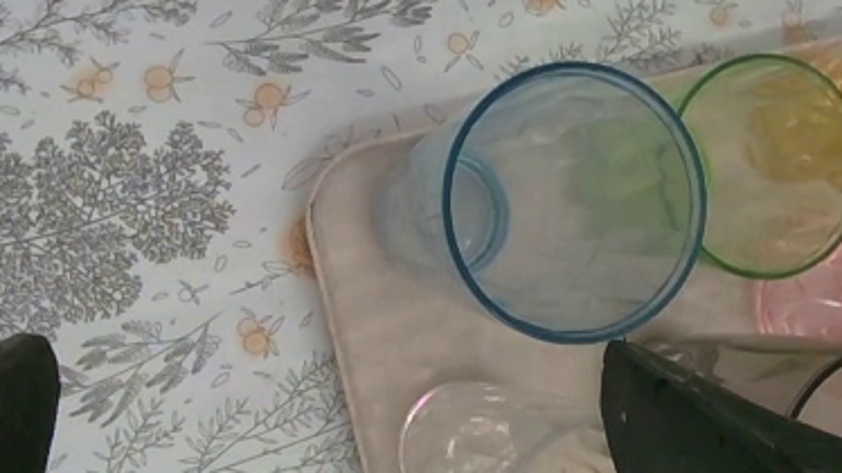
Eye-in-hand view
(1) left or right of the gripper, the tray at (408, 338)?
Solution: Right, judging by the image.
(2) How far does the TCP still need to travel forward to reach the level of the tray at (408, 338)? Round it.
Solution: 14 cm.
